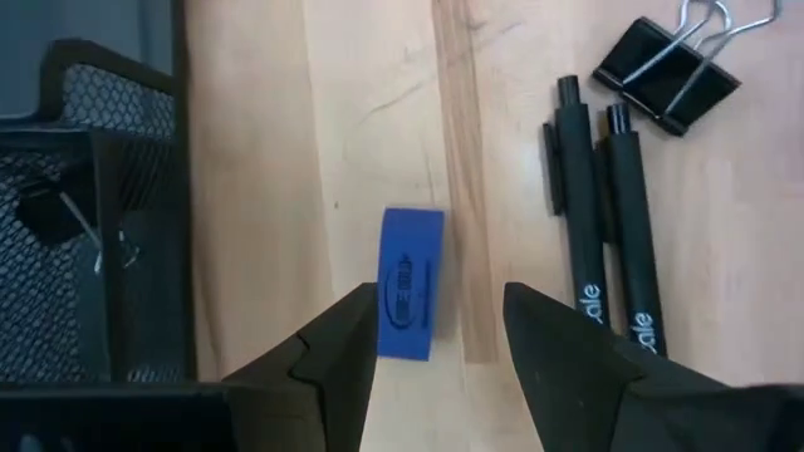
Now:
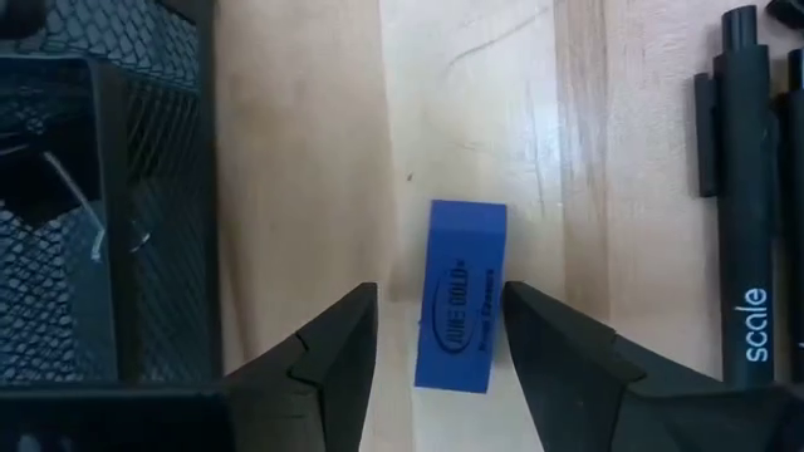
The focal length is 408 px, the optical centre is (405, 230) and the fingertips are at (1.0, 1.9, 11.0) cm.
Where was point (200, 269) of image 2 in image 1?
[177, 279]
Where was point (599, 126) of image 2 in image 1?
[477, 162]
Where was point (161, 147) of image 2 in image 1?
[144, 188]
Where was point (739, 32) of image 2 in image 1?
[567, 93]
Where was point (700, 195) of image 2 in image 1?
[554, 214]
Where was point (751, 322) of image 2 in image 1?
[590, 310]
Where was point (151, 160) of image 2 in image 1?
[136, 198]
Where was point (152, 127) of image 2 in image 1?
[137, 174]
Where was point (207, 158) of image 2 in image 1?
[183, 193]
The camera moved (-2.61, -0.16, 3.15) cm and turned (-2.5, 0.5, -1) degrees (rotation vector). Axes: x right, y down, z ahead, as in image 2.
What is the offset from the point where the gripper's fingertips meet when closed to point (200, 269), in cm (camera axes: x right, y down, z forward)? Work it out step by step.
Match in image 1: (177, 279)
Lens distortion: small
With the camera's turn undone = (177, 279) rotated by (2.5, -0.5, 1) degrees = (173, 257)
Disparity in x = 173 - 200 = -27 px
Pixels from centre = 173 - 405 = -232 px
Depth = (focal length * move right - pixels from centre * move ahead) / disparity = (408 * (-2.61) - (-232) * 3.15) / (-27) = (-1064.88 - (-730.8)) / (-27) = -334.08 / (-27) = 12.4 cm
Right of the camera = (x - centre x) * depth / focal length = (200 - 405) * 12.4 / 408 = -6.2 cm
Down from the camera = (y - centre y) * depth / focal length = (269 - 230) * 12.4 / 408 = 1.2 cm
Offset = (right, down, depth) - fingertips = (-6.2, 1.2, 12.4) - (1.0, 1.9, 11.0) = (-7.2, -0.7, 1.4) cm
Between the fingers? no
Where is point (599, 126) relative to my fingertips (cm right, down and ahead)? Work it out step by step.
Match in image 1: (477, 162)
Lens distortion: small
With the camera's turn undone = (477, 162) rotated by (2.5, -0.5, 1) degrees = (475, 145)
Disparity in x = 475 - 599 = -124 px
Pixels from centre = 475 - 405 = 70 px
Depth = (focal length * move right - pixels from centre * move ahead) / disparity = (408 * (-2.61) - 70 * 3.15) / (-124) = (-1064.88 - 220.5) / (-124) = -1285.38 / (-124) = 10.4 cm
Right of the camera = (x - centre x) * depth / focal length = (599 - 405) * 10.4 / 408 = 4.9 cm
Down from the camera = (y - centre y) * depth / focal length = (126 - 230) * 10.4 / 408 = -2.7 cm
Offset = (right, down, depth) - fingertips = (4.9, -2.7, 10.4) - (1.0, 1.9, 11.0) = (3.9, -4.6, -0.6) cm
Between the fingers? no
